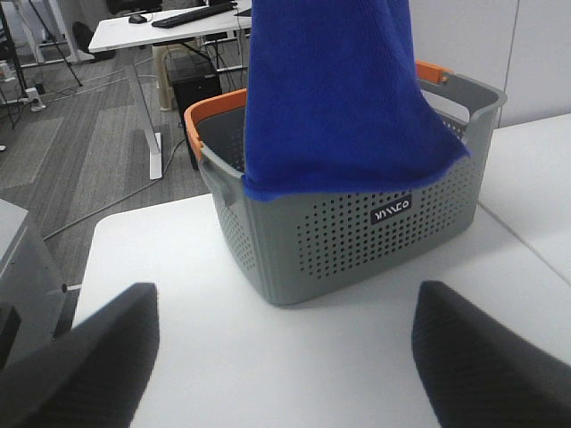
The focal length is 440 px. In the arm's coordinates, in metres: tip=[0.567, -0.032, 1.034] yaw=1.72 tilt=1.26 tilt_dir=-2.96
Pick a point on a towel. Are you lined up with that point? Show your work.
Towel: at (339, 99)
Going straight down, the gripper lands: below the picture
Gap right in the picture ≈ 0.045 m
Gap up in the picture ≈ 0.281 m
Picture right, in the arm's axes = (cos(yaw), sin(yaw)) = (cos(1.72), sin(1.72)) = (-0.149, 0.989)
Picture up, in the arm's axes = (-sin(yaw), cos(yaw)) = (-0.989, -0.149)
Move = gap right · picture right + gap up · picture up = 0.045 · (-0.149, 0.989) + 0.281 · (-0.989, -0.149) = (-0.285, 0.003) m
Target = tip + move = (0.567, -0.032) + (-0.285, 0.003) = (0.282, -0.029) m
Length of the move = √((-0.285)² + 0.003²) = 0.285 m
Lined up (within 0.02 m)? 0.285 ≥ 0.02, so no
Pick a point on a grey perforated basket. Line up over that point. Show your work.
Grey perforated basket: at (357, 242)
Going straight down, the gripper lands: below the picture
Gap right in the picture ≈ 0.067 m
Gap up in the picture ≈ 0.295 m
Picture right, in the arm's axes = (cos(yaw), sin(yaw)) = (cos(1.72), sin(1.72)) = (-0.149, 0.989)
Picture up, in the arm's axes = (-sin(yaw), cos(yaw)) = (-0.989, -0.149)
Move = gap right · picture right + gap up · picture up = 0.067 · (-0.149, 0.989) + 0.295 · (-0.989, -0.149) = (-0.302, 0.022) m
Target = tip + move = (0.567, -0.032) + (-0.302, 0.022) = (0.265, -0.010) m
Length of the move = √((-0.302)² + 0.022²) = 0.303 m
Lined up to begin with (within 0.02 m)? 0.303 ≥ 0.02, so no
